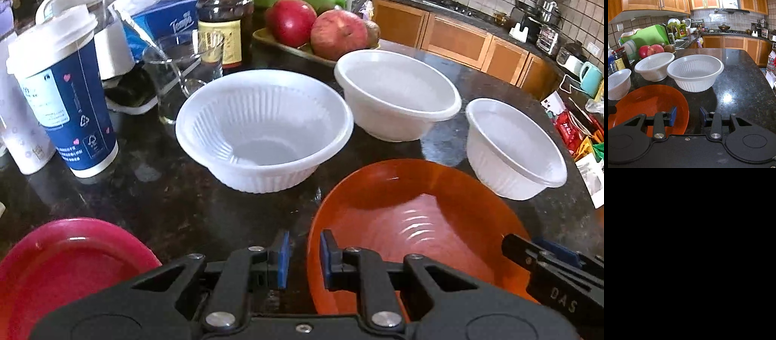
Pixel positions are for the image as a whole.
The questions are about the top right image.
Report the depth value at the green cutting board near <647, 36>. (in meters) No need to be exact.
0.5 m

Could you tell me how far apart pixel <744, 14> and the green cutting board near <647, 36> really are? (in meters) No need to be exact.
3.0 m

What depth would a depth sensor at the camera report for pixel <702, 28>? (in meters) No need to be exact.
2.4 m

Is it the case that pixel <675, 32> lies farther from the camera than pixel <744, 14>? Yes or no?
No

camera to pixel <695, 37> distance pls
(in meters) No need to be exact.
1.8 m

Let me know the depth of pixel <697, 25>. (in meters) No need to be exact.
2.4 m

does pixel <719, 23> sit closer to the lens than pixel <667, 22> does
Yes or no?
No

